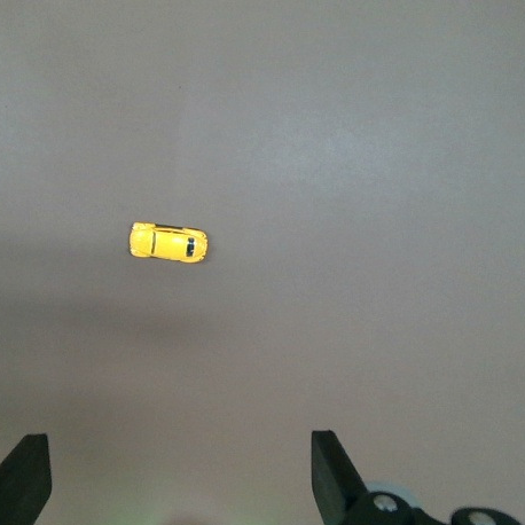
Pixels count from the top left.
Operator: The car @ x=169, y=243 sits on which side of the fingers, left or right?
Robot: left
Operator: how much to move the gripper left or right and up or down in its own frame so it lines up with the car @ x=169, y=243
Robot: left 1.6 inches / up 2.1 inches
